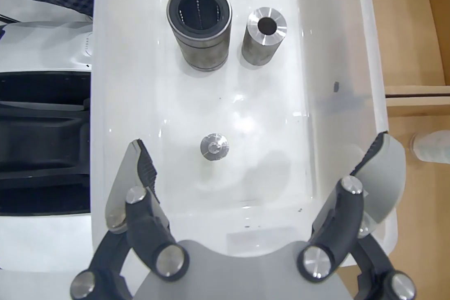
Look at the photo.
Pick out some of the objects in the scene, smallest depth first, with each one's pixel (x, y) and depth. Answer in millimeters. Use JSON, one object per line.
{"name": "small metal disc", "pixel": [83, 284], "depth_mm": 62}
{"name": "small metal disc", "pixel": [213, 146], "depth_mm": 168}
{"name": "metal hollow cylinder", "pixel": [266, 28], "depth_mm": 187}

